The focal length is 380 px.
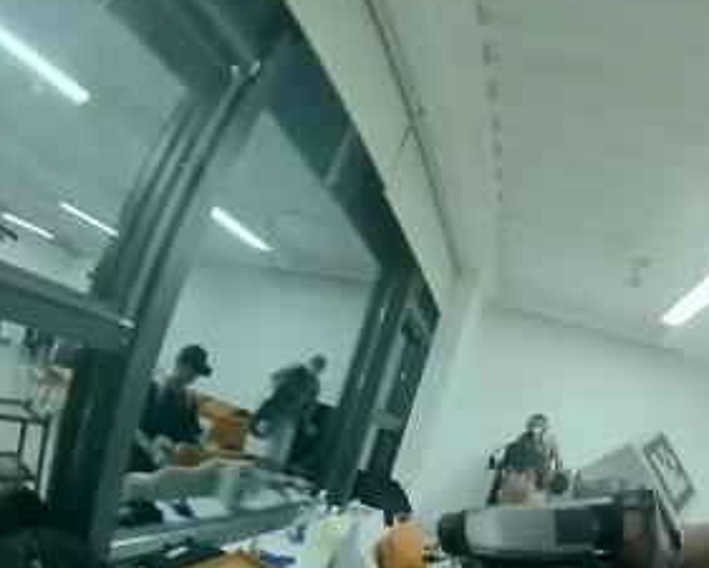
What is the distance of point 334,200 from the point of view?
2.15 m

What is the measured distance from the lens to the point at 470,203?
2.67 meters

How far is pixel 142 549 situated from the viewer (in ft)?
2.93

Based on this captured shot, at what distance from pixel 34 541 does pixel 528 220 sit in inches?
133.42

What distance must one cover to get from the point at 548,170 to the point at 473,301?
1395 millimetres

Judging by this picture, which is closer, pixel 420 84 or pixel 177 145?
pixel 177 145

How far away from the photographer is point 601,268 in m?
3.10

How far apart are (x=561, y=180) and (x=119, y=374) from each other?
8.917 ft

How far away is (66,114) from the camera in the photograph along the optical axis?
0.79 metres

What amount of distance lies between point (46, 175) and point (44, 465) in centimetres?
74.9

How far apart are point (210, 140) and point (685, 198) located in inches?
103.82

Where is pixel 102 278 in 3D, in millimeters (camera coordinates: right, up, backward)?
(-634, 44, -895)

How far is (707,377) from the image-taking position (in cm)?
305.0

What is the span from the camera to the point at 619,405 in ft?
10.56

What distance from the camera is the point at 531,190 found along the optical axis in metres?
2.70

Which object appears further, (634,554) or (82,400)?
(82,400)

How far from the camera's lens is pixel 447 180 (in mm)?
2504

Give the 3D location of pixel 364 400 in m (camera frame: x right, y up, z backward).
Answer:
(0.064, -0.736, -2.364)

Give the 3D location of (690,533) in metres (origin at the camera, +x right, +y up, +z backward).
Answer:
(0.242, -0.157, -0.174)

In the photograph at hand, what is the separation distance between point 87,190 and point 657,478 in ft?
3.75

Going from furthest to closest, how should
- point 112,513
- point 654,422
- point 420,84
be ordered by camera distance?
point 654,422 → point 420,84 → point 112,513

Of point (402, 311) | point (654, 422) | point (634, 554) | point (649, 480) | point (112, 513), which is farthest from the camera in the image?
point (654, 422)

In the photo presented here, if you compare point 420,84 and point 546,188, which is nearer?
point 420,84
